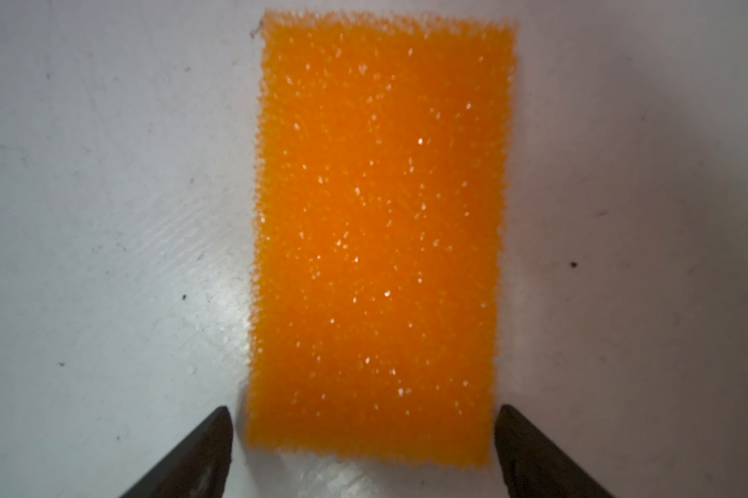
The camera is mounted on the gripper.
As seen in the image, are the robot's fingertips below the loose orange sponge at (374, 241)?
Yes
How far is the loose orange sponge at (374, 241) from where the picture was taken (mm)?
Approx. 98 millimeters
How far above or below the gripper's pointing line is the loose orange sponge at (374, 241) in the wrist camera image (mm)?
49 millimeters up
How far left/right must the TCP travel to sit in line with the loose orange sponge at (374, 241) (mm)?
3 millimeters right
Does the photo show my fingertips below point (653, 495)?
No
